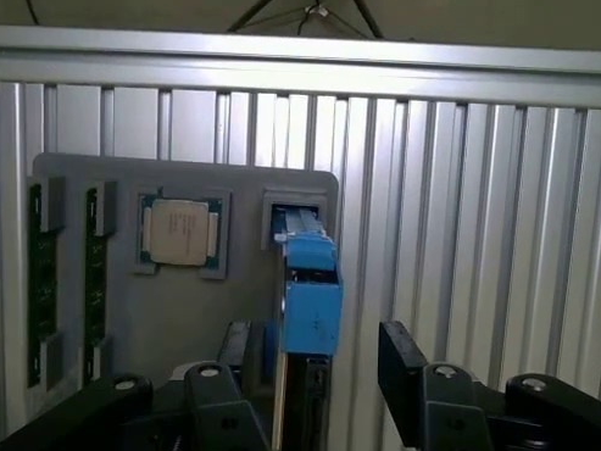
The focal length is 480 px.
[request] Checking: how far is the point at (160, 84) from my camera right now?
A. 308 millimetres B. 433 millimetres
[reply] A
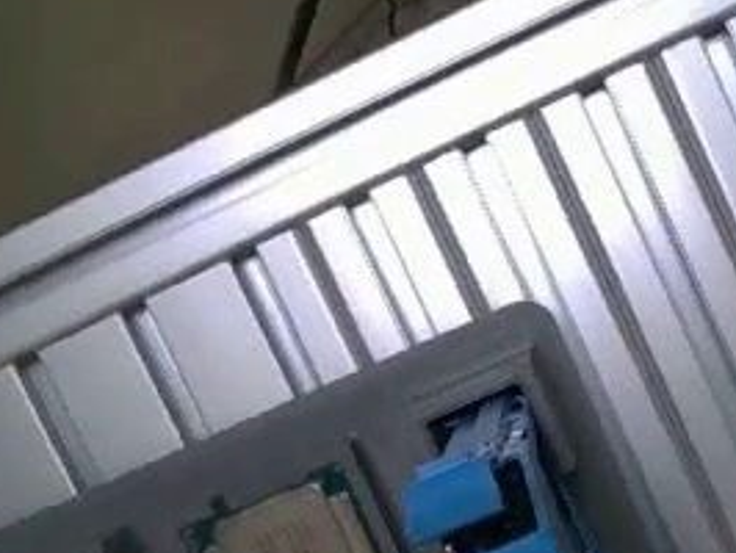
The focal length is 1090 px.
[request] Checking: how far is the point at (433, 358) from my camera right now?
A. 606 millimetres B. 329 millimetres
[reply] B
